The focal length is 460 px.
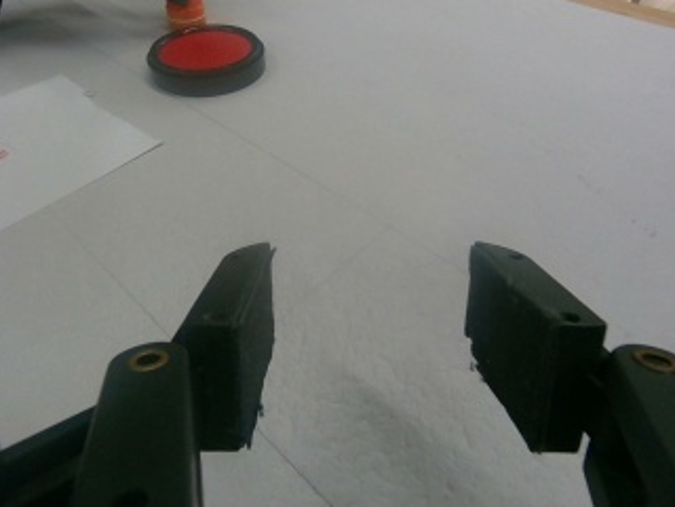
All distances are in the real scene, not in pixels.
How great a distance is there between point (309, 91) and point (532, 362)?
0.730 ft

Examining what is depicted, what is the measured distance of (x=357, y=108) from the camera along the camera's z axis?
250 mm

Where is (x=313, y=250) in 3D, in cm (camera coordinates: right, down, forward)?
(-1.0, -0.1, 18.0)

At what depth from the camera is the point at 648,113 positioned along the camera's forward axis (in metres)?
0.250

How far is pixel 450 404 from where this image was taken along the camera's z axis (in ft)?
0.454

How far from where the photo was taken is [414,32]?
0.317m

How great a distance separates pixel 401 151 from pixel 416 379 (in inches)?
4.75

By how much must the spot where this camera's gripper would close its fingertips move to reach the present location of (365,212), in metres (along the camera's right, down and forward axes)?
(0.005, -0.024, 0.082)

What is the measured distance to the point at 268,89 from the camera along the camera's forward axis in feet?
0.862

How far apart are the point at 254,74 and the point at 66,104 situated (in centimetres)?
10.5

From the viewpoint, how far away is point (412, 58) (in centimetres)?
29.1

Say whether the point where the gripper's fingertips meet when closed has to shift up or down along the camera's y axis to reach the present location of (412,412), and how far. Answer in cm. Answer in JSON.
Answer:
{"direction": "down", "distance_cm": 4.1}

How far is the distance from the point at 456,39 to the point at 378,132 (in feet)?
0.416

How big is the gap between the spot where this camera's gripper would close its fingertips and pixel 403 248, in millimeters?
71

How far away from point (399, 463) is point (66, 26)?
14.16 inches

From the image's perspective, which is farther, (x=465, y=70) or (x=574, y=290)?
(x=465, y=70)

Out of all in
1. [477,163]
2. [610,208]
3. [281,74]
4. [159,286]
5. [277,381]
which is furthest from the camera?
[281,74]

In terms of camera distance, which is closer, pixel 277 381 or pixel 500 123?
pixel 277 381

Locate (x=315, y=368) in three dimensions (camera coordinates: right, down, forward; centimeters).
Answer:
(-0.7, 3.6, 14.5)

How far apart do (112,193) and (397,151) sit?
5.24 inches

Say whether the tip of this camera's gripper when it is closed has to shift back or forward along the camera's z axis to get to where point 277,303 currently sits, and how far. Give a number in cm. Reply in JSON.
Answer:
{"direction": "forward", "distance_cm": 5.0}

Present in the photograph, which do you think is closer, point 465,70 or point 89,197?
point 89,197

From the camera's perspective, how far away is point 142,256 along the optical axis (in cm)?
17.6

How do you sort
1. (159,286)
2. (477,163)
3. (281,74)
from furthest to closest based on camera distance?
(281,74)
(477,163)
(159,286)

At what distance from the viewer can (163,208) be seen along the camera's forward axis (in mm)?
195

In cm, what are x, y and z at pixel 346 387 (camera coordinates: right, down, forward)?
(0.3, 4.1, 14.2)

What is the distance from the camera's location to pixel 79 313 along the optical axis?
0.158m
